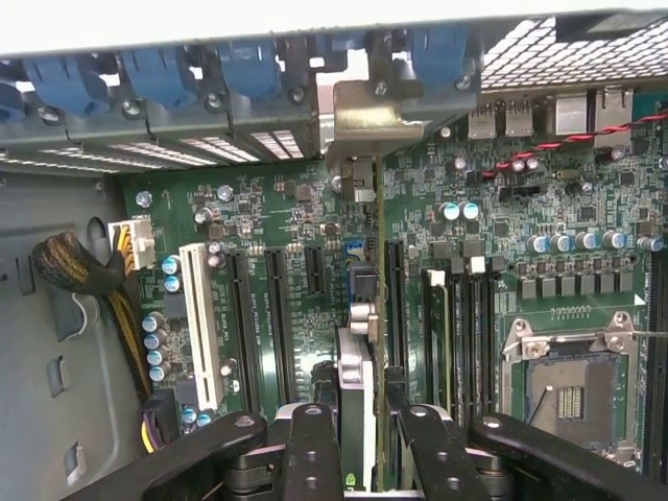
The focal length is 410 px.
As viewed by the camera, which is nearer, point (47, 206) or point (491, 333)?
point (47, 206)

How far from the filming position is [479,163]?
21.0 cm

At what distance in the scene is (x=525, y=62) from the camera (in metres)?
0.138

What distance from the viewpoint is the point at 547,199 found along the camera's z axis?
0.213 m

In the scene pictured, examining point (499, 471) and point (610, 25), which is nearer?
point (610, 25)

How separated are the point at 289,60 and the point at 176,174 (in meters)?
0.129

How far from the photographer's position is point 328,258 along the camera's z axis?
0.215m

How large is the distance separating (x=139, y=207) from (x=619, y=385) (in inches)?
10.97

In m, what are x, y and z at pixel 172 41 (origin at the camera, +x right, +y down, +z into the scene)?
(-0.024, -0.032, 0.060)

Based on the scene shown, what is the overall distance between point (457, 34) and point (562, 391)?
0.212 m

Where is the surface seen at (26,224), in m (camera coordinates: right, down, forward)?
(-0.113, -0.011, 0.150)

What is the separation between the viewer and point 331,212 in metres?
0.212

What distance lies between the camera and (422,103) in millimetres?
101

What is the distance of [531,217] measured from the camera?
0.214m

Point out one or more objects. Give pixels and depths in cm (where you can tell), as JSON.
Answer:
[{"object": "gpu", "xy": [359, 344]}, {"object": "motherboard", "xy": [585, 262], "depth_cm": 21.7}, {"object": "blue slot clips", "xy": [252, 64], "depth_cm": 8.7}]

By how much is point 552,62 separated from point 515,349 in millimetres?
145

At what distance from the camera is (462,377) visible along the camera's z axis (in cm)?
22.3

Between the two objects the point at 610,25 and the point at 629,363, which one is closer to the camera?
the point at 610,25
